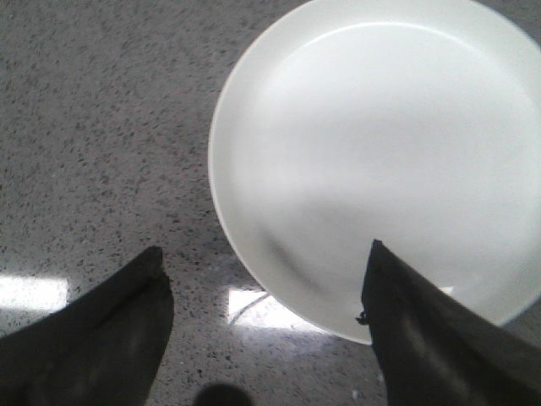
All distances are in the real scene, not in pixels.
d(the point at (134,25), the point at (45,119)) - 8 centimetres
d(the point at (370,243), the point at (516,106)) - 10 centimetres
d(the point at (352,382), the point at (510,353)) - 16 centimetres
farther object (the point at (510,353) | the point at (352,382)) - the point at (352,382)
